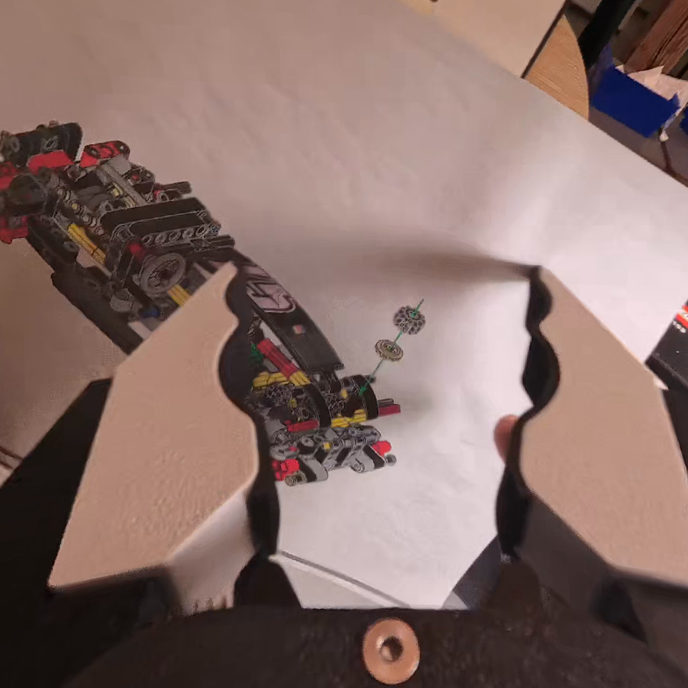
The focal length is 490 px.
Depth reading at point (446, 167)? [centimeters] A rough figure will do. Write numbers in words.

thirteen centimetres

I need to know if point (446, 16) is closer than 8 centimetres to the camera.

no

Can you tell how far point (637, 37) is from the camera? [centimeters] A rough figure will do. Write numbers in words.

one hundred eighty centimetres

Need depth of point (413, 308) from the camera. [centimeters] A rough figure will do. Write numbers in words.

fifteen centimetres

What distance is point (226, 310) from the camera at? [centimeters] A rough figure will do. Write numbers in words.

eleven centimetres

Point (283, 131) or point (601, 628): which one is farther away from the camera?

point (283, 131)

